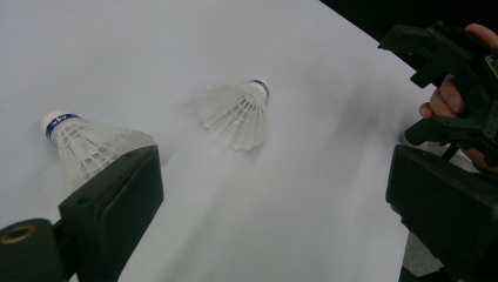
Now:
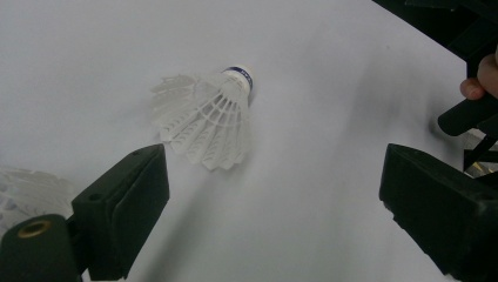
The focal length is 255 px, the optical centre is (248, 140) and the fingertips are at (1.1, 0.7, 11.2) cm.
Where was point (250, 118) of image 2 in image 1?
[266, 116]
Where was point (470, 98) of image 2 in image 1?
[424, 117]
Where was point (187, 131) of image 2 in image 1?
[220, 122]
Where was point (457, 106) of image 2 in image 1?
[418, 123]
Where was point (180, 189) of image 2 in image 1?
[213, 162]
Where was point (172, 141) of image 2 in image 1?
[210, 128]
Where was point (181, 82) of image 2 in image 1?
[222, 88]
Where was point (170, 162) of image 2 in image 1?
[208, 142]
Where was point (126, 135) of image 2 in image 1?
[180, 121]
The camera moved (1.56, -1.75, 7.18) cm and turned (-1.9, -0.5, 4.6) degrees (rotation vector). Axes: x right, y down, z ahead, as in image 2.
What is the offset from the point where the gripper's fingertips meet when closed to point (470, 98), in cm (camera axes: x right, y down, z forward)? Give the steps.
Match in image 1: (424, 117)
Lens distortion: small
Without the rotation = (424, 117) rotated by (1.9, 0.5, -4.6) degrees = (425, 94)
Parallax in x = 425 - 470 = -45 px
Pixels from centre = 425 - 248 = 177 px
Depth = (focal length * move right - pixels from centre * move ahead) / parallax = (255 * 1.56 - 177 * 7.18) / (-45) = (397.8 - 1270.86) / (-45) = -873.06 / (-45) = 19.4 cm
Right of the camera ~ 17.1 cm
Down from the camera ~ -3.3 cm
From the fingertips = (right, down, depth) - fingertips = (17.1, -3.3, 19.4) - (1.1, 0.7, 11.2) = (16.0, -4.0, 8.2) cm
Between the fingers? no
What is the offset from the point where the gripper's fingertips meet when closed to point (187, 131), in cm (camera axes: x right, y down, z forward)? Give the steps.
Match in image 1: (220, 122)
Lens distortion: small
Without the rotation = (220, 122) rotated by (1.9, 0.5, -4.6) degrees = (220, 116)
Parallax in x = 220 - 187 = 33 px
Pixels from centre = 220 - 248 = -28 px
Depth = (focal length * move right - pixels from centre * move ahead) / parallax = (255 * 1.56 - (-28) * 7.18) / 33 = (397.8 - (-201.04)) / 33 = 598.84 / 33 = 18.1 cm
Right of the camera = (x - centre x) * depth / focal length = (187 - 248) * 18.1 / 255 = -4.3 cm
Down from the camera = (y - centre y) * depth / focal length = (131 - 140) * 18.1 / 255 = -0.6 cm
From the fingertips = (right, down, depth) - fingertips = (-4.3, -0.6, 18.1) - (1.1, 0.7, 11.2) = (-5.4, -1.3, 6.9) cm
Between the fingers? no
